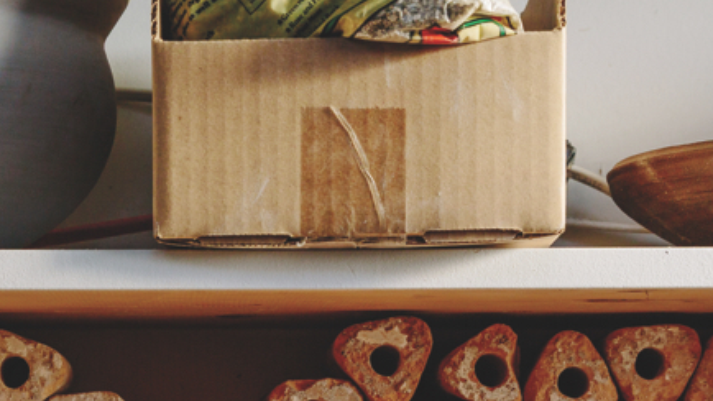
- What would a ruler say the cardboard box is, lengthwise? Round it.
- 21 cm
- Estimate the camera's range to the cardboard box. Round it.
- 83 cm
